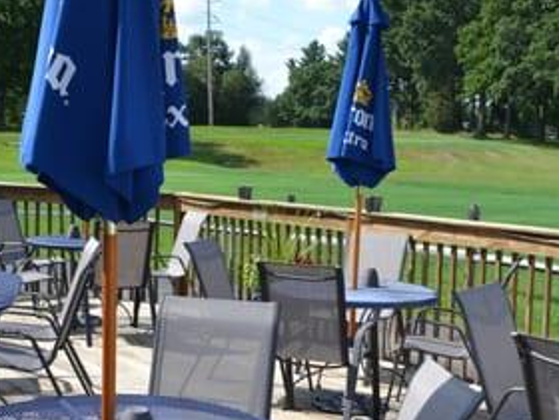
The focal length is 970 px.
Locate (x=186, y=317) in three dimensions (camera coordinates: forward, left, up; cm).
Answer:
(342, 33, -38)

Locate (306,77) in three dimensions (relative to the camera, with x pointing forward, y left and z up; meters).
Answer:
(69.96, -1.93, 9.57)

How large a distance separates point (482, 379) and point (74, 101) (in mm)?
2351

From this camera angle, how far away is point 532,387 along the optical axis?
3.08 meters

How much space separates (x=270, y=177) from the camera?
112ft

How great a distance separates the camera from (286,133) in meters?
51.5

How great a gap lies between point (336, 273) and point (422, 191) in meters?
25.9

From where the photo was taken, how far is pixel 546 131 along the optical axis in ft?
194

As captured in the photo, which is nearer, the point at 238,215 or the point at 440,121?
the point at 238,215

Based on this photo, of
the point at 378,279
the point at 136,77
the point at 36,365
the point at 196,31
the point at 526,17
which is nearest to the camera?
the point at 136,77

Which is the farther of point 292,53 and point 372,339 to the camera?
point 292,53

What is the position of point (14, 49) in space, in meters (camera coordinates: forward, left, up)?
(33.42, 9.18, 5.58)

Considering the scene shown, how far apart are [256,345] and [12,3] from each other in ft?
104

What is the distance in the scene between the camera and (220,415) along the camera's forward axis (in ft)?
9.27

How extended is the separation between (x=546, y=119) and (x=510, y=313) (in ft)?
176

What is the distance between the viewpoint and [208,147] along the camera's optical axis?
4120 centimetres

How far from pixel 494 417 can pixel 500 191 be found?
28.8 meters

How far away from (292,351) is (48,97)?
3.05 metres

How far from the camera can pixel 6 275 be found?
5424mm

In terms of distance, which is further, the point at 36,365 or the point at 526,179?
the point at 526,179

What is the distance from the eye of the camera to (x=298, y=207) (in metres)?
7.60

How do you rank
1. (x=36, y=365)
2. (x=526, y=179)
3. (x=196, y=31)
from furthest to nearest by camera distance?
(x=196, y=31), (x=526, y=179), (x=36, y=365)

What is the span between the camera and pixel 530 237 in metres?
5.94
